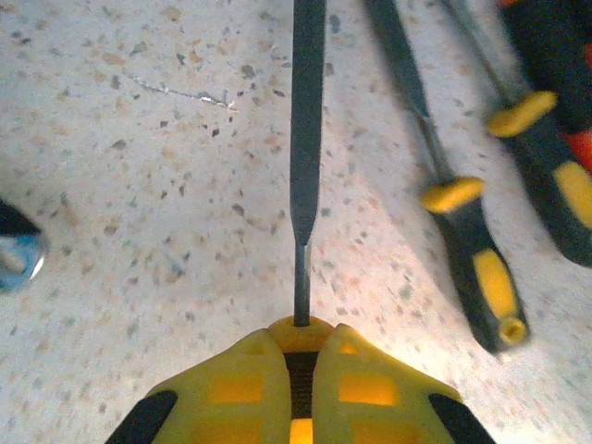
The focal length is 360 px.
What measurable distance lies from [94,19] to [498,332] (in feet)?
0.465

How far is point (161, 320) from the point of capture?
0.108 m

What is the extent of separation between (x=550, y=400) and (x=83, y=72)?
193 mm

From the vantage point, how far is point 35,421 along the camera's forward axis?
0.357 feet

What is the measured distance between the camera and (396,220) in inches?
4.41

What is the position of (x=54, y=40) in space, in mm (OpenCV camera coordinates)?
(-59, -44, 87)

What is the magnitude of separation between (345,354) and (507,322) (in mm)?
64

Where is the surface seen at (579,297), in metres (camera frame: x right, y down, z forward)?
(0.103, 0.028, 0.130)

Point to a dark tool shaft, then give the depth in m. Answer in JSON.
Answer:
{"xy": [307, 120], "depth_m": 0.084}

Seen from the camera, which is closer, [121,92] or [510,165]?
[121,92]

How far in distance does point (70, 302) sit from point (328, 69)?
9.8 centimetres

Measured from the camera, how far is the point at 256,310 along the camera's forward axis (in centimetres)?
11.2

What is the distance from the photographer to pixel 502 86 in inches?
4.18

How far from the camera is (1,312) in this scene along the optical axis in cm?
10.0

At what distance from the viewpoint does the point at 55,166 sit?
0.094 metres

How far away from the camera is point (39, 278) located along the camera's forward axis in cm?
10.0
